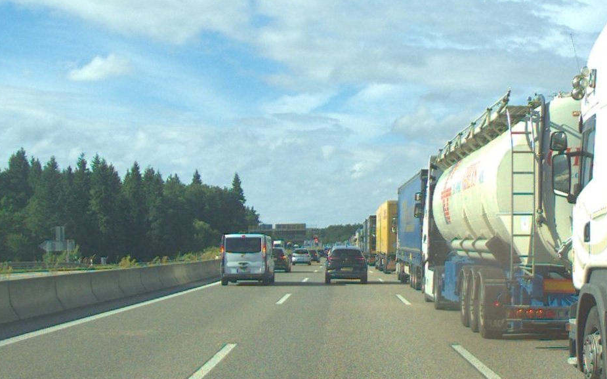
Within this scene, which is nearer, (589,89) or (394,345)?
(589,89)

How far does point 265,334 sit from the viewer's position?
18.7 meters

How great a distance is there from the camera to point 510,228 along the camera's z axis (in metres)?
16.4

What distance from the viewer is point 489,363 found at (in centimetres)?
1393

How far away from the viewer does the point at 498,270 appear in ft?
58.7

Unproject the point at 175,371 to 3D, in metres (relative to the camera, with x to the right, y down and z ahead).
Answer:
(-1.58, 2.14, 13.12)

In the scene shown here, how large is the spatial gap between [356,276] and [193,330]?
2442cm

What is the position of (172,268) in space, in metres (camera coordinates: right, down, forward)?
(-5.19, 3.01, 42.38)

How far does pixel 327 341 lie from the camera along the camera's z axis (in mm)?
17409

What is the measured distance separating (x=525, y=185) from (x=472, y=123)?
411 cm

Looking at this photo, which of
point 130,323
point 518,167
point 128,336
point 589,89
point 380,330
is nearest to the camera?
point 589,89

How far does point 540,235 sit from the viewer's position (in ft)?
52.6

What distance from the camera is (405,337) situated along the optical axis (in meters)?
18.1

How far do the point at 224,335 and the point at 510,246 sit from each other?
518cm

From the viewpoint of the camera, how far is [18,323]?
2121 cm

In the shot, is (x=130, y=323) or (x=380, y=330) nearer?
(x=380, y=330)

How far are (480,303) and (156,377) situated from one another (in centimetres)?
801

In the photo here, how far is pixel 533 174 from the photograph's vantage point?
16.0 meters

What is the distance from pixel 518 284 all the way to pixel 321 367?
4078mm

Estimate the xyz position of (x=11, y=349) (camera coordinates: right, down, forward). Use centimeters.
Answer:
(-431, 227, 1588)

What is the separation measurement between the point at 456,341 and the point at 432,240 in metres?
12.2

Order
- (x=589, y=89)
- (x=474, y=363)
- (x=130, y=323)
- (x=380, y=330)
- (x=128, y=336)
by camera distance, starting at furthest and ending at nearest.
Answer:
1. (x=130, y=323)
2. (x=380, y=330)
3. (x=128, y=336)
4. (x=474, y=363)
5. (x=589, y=89)

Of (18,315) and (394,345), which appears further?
(18,315)
